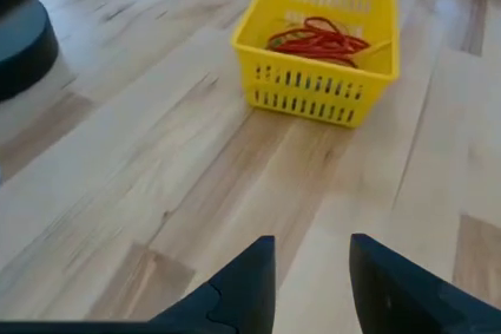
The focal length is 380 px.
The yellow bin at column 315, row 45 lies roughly 26.1 cm from the fingertips.
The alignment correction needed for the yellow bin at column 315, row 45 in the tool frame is 1.8 cm to the right and 5.7 cm up.
